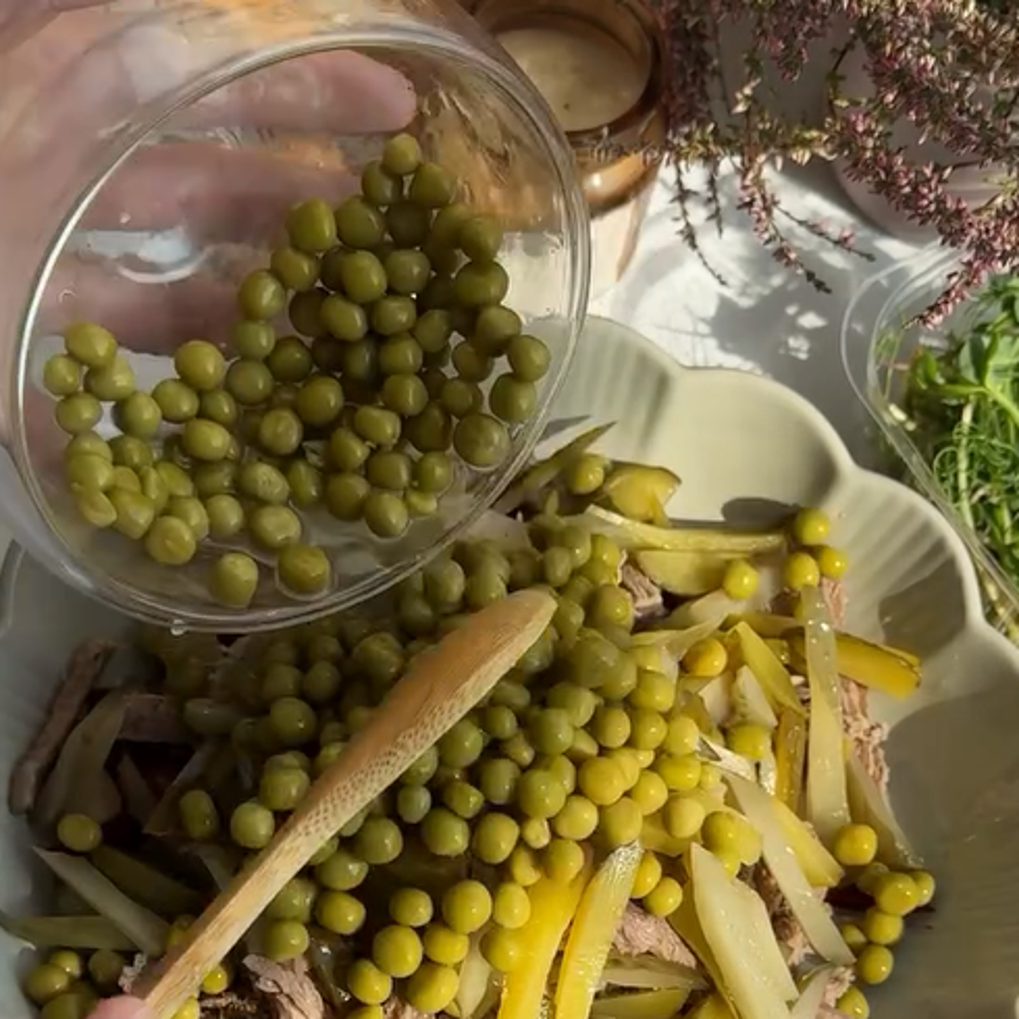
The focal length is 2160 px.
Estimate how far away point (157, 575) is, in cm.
50.1
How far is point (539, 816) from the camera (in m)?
0.515
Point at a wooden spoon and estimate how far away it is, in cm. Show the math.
Position in the image: (356, 782)
Endpoints: (148, 1003), (539, 591)
Apparent span = √((539 - 148)² + (1003 - 591)²) = 568 px
Real span ≈ 12.6 cm
Depth = focal length × real span / apparent span = 2160 × 12.6 / 568 = 47.9 cm
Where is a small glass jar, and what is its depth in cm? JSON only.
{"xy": [591, 88], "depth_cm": 60.9}
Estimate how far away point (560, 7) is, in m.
0.615
